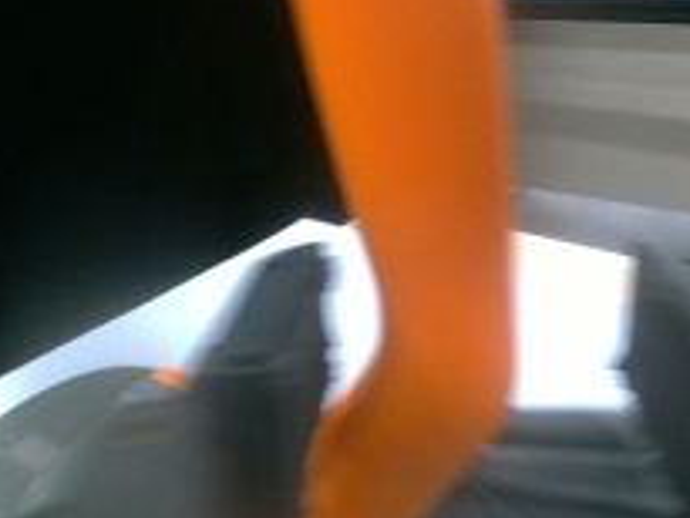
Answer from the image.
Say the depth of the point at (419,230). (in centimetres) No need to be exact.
It's roughly 9 centimetres from the lens.

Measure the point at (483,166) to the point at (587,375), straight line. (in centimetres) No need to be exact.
~32 centimetres

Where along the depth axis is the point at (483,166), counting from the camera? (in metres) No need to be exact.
About 0.09 metres.

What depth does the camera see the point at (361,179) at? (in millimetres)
88 millimetres, roughly.

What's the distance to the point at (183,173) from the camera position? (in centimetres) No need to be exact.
The point at (183,173) sits about 141 centimetres away.

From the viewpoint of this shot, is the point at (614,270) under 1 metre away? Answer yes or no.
Yes

